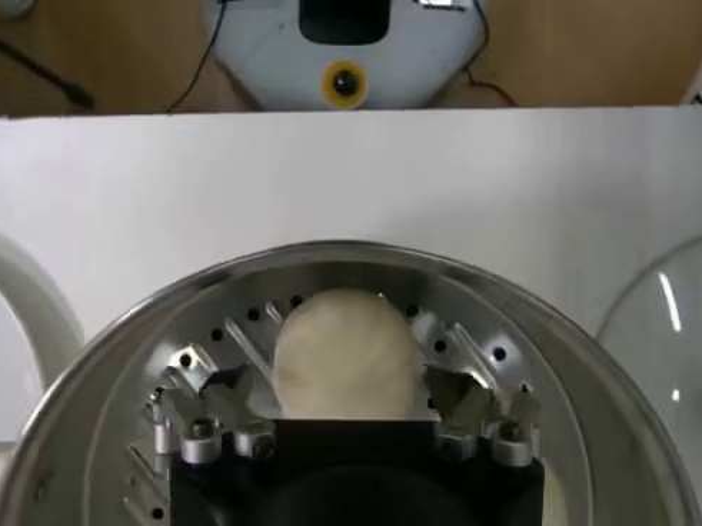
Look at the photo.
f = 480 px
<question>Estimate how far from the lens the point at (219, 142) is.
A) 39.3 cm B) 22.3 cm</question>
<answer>A)</answer>
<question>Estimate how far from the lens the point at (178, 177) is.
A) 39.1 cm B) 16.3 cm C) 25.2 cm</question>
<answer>A)</answer>
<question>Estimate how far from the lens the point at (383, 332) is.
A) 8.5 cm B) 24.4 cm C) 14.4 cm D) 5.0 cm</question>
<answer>B)</answer>
